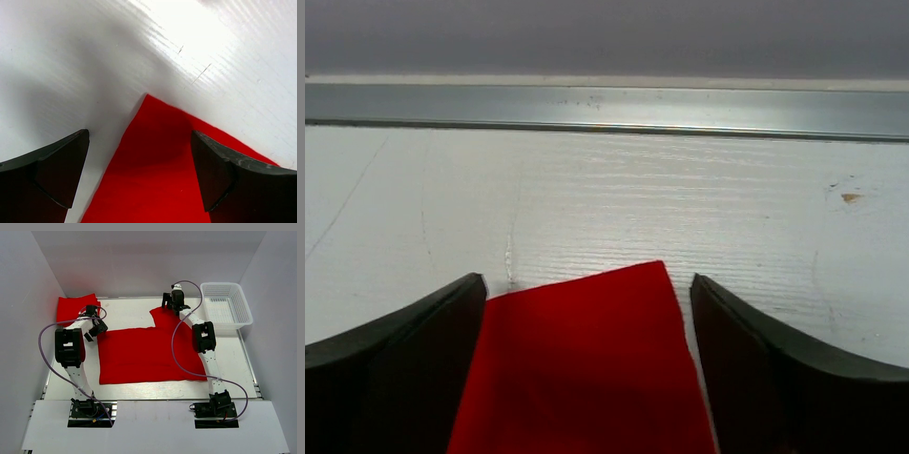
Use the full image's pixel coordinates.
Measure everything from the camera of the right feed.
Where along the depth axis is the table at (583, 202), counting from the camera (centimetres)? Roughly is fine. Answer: 17
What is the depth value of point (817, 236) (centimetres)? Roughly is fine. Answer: 15
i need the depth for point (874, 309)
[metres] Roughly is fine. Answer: 0.14
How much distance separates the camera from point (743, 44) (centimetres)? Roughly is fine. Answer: 17
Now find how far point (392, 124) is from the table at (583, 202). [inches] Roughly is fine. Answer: 4
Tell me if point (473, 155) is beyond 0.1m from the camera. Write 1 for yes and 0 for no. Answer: 1
